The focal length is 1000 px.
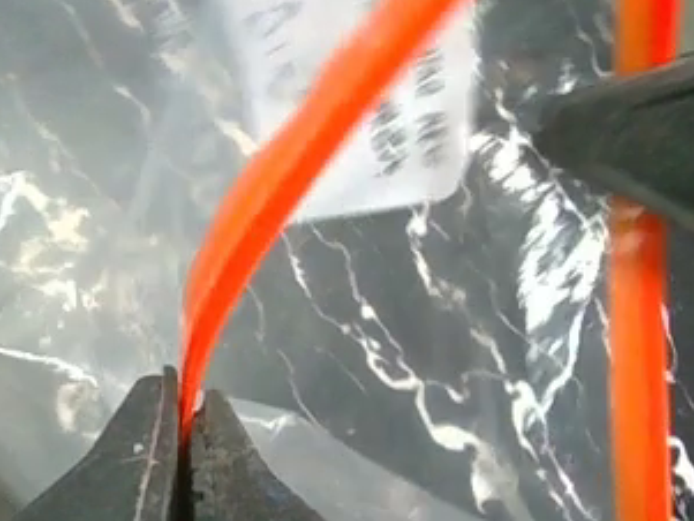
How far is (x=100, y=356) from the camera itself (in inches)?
15.91

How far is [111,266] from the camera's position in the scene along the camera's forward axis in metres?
0.418

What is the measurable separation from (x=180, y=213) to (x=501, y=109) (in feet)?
0.654

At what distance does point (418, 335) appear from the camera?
19.06 inches

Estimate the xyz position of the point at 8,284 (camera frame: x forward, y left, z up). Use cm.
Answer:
(39.3, 13.9, -1.0)

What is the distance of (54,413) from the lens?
0.388 metres

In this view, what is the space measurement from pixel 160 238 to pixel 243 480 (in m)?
0.341

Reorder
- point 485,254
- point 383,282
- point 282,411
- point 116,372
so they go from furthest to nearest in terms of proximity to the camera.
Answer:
point 485,254 → point 383,282 → point 282,411 → point 116,372

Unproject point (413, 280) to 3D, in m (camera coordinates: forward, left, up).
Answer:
(0.492, -0.030, -0.010)

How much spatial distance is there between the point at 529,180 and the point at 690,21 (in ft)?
0.385

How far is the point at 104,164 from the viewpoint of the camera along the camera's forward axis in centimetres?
43.0

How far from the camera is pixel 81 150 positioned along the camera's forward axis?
0.427 metres

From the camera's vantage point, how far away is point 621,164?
0.215 m

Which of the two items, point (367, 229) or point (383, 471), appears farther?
point (367, 229)

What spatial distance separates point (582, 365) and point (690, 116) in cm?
33.2

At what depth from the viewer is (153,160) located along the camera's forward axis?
1.454 ft

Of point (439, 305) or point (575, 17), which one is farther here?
point (575, 17)
